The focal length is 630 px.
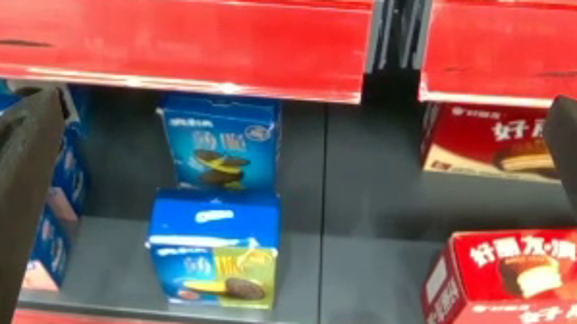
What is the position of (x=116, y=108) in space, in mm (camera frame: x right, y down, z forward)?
(-186, -58, 670)

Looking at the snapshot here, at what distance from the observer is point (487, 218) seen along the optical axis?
24.52 inches

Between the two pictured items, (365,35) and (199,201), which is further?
(199,201)

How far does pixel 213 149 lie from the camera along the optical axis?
564 millimetres

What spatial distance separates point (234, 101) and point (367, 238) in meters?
0.19

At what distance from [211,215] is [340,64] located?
29.2cm

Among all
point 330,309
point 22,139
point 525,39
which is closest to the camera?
point 22,139

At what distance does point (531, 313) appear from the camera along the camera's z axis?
1.608 feet

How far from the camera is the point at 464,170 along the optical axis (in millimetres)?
646

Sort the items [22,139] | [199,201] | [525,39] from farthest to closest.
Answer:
[199,201]
[525,39]
[22,139]

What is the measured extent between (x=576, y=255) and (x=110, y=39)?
400 mm

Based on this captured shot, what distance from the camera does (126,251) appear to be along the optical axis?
59.4 cm

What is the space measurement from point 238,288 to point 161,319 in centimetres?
8.4

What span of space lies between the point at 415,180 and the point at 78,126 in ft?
1.13

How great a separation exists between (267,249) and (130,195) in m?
0.20

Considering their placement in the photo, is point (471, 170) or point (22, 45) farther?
point (471, 170)

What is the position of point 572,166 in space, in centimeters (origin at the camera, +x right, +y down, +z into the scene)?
(5.2, 0.1, 11.7)

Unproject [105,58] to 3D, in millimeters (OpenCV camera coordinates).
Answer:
(-67, -38, 227)

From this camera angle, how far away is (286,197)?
24.91 inches

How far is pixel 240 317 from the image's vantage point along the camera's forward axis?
1.867 ft

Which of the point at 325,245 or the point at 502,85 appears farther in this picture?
the point at 325,245

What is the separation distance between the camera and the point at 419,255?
1.988ft

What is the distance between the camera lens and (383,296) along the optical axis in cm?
58.7
